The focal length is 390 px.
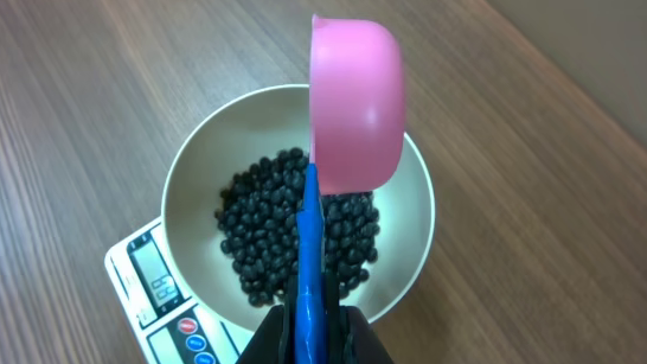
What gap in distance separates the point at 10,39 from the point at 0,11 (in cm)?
4.7

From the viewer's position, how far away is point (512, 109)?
0.39 meters

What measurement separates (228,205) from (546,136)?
307 mm

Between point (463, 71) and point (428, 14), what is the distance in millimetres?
83

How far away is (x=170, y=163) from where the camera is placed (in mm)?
357

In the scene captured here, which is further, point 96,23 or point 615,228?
point 96,23

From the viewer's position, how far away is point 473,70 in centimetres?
40.4

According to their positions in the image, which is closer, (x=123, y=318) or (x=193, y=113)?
(x=123, y=318)

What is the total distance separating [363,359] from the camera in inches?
2.60

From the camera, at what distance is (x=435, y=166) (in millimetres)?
360

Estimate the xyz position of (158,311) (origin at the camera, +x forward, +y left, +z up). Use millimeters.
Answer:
(290, 127, -99)

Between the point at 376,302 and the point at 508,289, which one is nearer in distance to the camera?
the point at 376,302

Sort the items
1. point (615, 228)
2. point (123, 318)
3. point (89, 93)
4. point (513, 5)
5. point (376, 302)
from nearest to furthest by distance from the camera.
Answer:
point (376, 302) → point (123, 318) → point (615, 228) → point (89, 93) → point (513, 5)

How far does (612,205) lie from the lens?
348 mm

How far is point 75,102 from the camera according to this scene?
1.250 feet

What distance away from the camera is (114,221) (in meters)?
0.34

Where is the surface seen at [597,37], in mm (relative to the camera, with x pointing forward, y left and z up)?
(363, -258, 136)

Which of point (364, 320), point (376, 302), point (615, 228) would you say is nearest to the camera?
point (364, 320)

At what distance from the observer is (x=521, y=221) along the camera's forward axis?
34.1cm

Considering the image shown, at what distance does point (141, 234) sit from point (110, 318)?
7.1 cm

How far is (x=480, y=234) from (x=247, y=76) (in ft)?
0.89

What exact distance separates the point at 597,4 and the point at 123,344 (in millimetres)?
499

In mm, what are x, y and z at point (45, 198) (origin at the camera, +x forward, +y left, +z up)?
(342, 253, -15)
